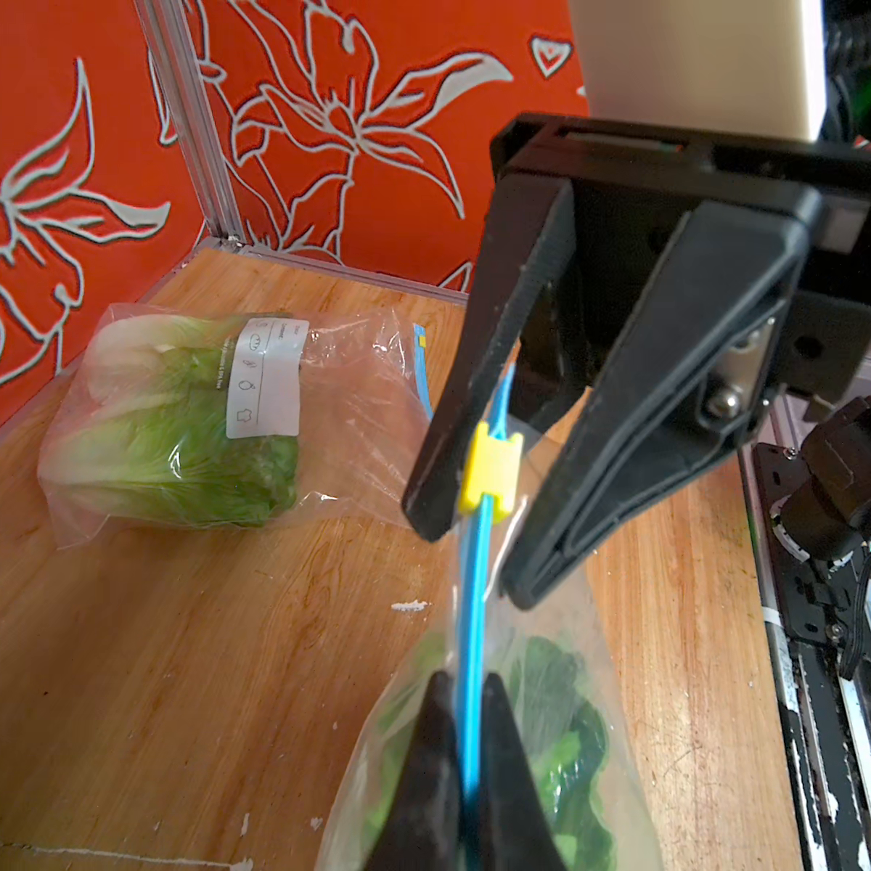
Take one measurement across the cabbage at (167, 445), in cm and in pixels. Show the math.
Physical size ≈ 17.3 cm
Edge pixels: (167, 523), (169, 314)
Apparent size = √((169 − 167)² + (523 − 314)²) = 209 px
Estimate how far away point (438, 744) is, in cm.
7.5
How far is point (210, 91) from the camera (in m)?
0.61
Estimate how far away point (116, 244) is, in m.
0.57
